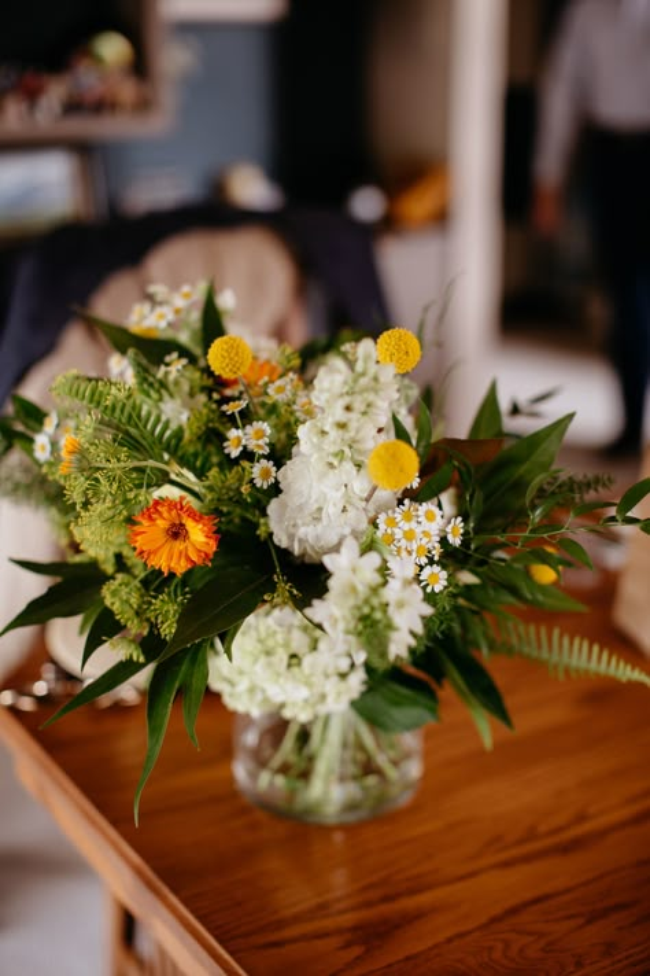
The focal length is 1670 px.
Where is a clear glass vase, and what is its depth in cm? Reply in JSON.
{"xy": [325, 766], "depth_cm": 105.6}
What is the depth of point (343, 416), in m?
0.893
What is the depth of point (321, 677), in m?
0.985
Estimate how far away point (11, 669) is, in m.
1.232
